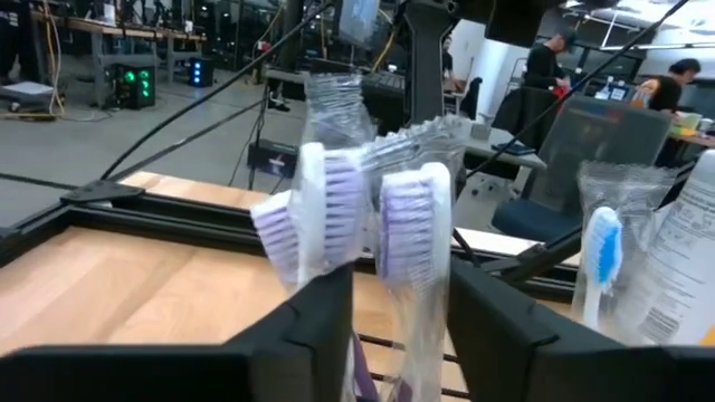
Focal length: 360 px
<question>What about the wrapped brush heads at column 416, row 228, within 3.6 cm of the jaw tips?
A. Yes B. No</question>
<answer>A</answer>
